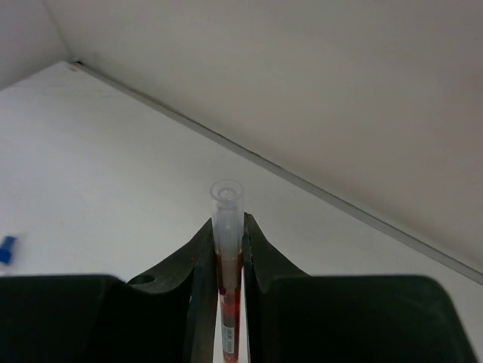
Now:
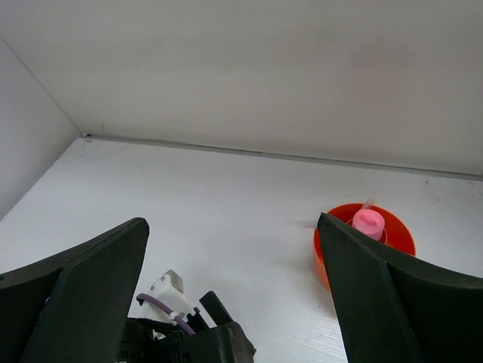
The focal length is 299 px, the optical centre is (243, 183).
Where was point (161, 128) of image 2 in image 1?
[162, 85]
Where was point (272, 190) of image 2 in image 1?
[274, 234]
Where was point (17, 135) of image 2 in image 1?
out of view
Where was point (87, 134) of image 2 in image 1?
[78, 61]
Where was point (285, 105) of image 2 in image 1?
[342, 119]
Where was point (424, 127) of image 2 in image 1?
out of view
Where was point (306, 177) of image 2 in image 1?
[330, 232]
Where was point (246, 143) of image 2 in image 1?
[265, 148]
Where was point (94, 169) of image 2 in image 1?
[61, 109]
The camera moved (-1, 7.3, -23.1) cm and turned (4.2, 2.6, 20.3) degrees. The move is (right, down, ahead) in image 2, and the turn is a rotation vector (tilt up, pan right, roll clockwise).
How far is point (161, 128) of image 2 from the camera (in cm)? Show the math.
Match in image 1: (162, 85)
Lens distortion: small
Without the rotation = (162, 85) rotated by (-4.2, -2.6, -20.3) degrees = (124, 143)
Parallax in x = 124 - 161 = -37 px
Pixels from centre = 124 - 243 = -119 px
Depth = (focal length * move right - pixels from centre * move ahead) / parallax = (299 * (-1) - (-119) * (-23.1)) / (-37) = (-299 - 2748.9) / (-37) = -3047.9 / (-37) = 82.4 cm
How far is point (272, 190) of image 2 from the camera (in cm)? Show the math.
Match in image 1: (274, 234)
Lens distortion: small
Without the rotation = (274, 234) rotated by (-4.2, -2.6, -20.3) degrees = (281, 244)
Parallax in y = 244 - 190 = 54 px
Pixels from centre = 244 - 183 = 61 px
Depth = (focal length * move down - pixels from centre * move ahead) / parallax = (299 * 7.3 - 61 * (-23.1)) / 54 = (2182.7 - (-1409.1)) / 54 = 3591.8 / 54 = 66.5 cm
